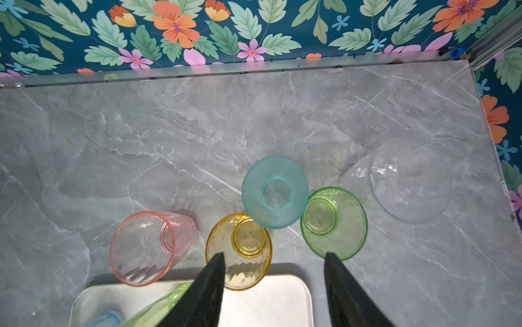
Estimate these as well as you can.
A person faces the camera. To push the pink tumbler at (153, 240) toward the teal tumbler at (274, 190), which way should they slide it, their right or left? Left.
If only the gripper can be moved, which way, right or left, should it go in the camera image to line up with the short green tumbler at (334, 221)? Right.
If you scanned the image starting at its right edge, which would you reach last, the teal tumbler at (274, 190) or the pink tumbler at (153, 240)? The pink tumbler.
